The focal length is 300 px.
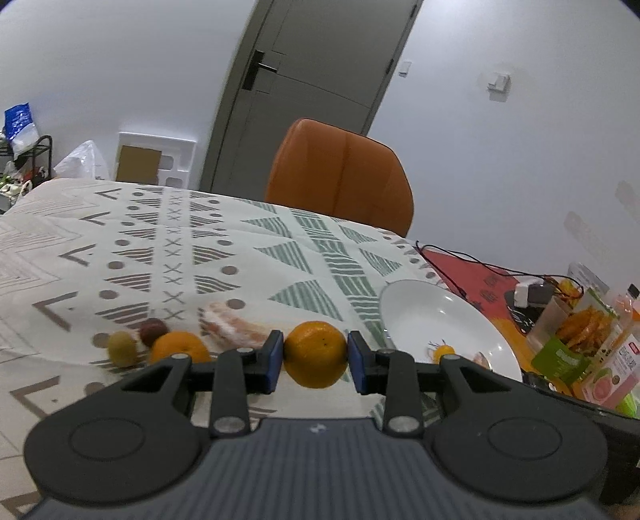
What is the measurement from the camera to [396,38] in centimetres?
130.4

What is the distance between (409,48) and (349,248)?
1.546 m

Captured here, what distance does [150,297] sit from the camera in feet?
0.744

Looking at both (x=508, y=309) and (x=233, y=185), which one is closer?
(x=508, y=309)

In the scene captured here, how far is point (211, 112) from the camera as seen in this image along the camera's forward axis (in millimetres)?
1310

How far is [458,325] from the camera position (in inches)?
13.88

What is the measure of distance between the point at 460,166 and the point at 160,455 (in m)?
1.207

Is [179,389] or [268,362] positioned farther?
[268,362]

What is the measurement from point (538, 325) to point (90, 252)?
65.7 cm

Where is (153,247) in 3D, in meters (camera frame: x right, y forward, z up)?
(-0.176, 0.285, 0.021)

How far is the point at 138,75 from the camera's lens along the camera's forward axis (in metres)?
1.053

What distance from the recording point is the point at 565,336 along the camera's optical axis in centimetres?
33.3

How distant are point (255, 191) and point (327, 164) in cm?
98.4

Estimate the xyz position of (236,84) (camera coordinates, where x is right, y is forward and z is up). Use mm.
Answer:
(-410, 1260, 923)

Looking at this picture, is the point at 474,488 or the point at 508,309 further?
the point at 508,309

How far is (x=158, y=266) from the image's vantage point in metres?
0.265

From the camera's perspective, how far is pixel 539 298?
520 millimetres

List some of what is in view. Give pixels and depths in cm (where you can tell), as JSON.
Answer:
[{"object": "dark red fruit", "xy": [153, 331], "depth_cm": 18.8}, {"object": "orange chair", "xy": [340, 176], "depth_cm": 78.0}, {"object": "bottle", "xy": [625, 307]}, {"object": "green kiwi", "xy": [122, 349], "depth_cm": 16.3}, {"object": "plate", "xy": [424, 316], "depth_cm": 35.2}]
